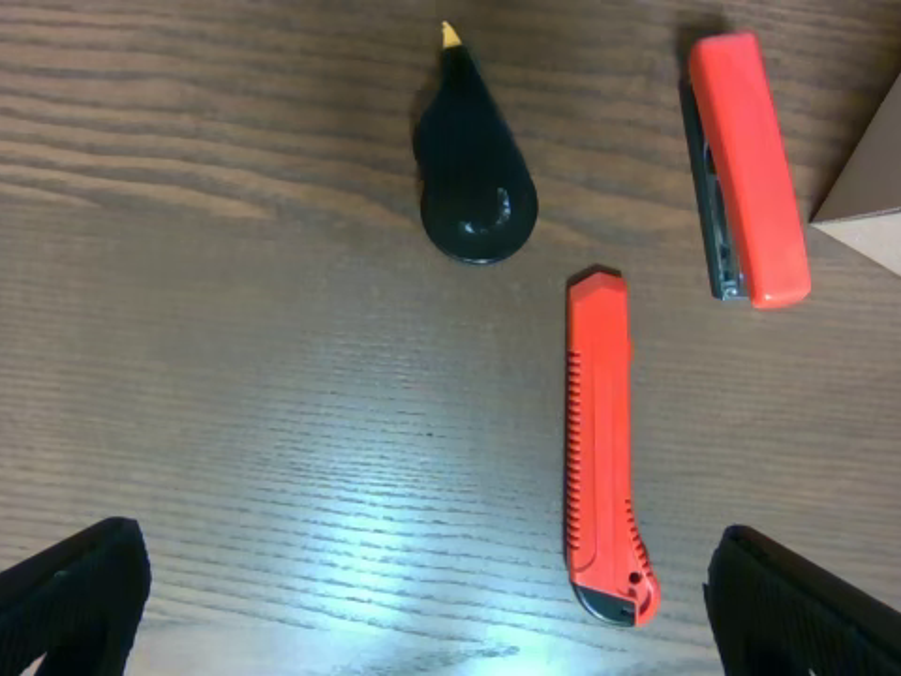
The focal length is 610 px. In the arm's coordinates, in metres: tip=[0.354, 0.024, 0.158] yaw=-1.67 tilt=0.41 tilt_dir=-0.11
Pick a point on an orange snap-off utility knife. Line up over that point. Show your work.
Orange snap-off utility knife: at (614, 581)
Going straight down, the gripper lands at: (421, 397)
Offset right in the image ≈ 0.082 m
Offset up in the image ≈ -0.074 m
Image right, in the arm's axes = (cos(yaw), sin(yaw)) = (cos(-1.67), sin(-1.67)) = (-0.099, -0.995)
Image up, in the arm's axes = (-sin(yaw), cos(yaw)) = (0.995, -0.099)
Move = offset right · image right + offset up · image up = 0.082 · (-0.099, -0.995) + (-0.074) · (0.995, -0.099) = (-0.082, -0.074) m
New position = tip + move = (0.354, 0.024) + (-0.082, -0.074) = (0.272, -0.050) m
Distance to move = √((-0.082)² + (-0.074)²) = 0.110 m
Already lined up (within 0.02 m)? 0.110 ≥ 0.02, so no
